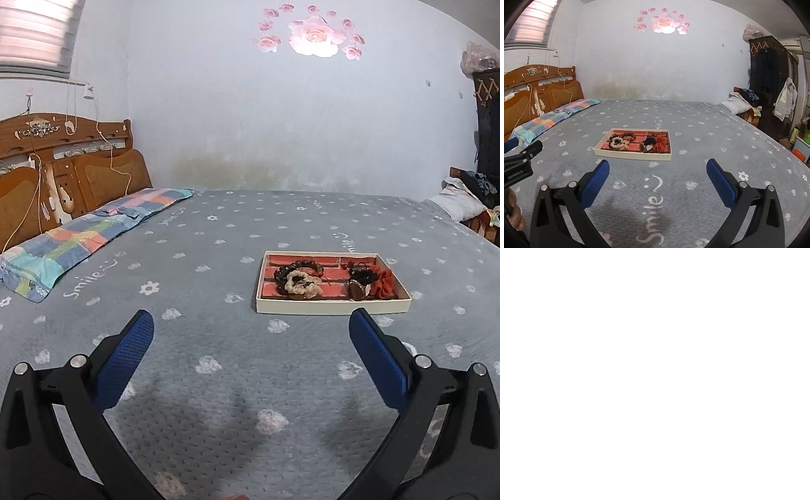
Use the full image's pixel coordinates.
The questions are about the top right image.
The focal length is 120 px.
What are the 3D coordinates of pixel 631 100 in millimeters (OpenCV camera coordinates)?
(-374, -354, 1639)

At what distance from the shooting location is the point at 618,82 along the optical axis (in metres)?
1.634

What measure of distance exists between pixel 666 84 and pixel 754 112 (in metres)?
1.395

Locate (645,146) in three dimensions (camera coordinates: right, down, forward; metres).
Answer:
(-0.049, 0.088, 0.486)

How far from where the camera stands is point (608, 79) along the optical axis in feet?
5.292

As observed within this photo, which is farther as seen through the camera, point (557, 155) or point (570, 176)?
point (557, 155)

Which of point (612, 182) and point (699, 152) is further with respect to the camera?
point (699, 152)

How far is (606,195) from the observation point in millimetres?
272

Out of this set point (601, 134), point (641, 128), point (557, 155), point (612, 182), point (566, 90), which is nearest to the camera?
point (612, 182)

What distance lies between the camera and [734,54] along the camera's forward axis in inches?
56.57

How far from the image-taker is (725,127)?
0.809 m

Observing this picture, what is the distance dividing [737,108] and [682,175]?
154.3 centimetres

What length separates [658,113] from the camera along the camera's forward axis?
1.102 m

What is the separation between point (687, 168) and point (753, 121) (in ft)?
5.748

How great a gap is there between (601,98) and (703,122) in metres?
1.549

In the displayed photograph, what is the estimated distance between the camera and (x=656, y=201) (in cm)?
27.2

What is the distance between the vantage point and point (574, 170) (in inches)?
13.50
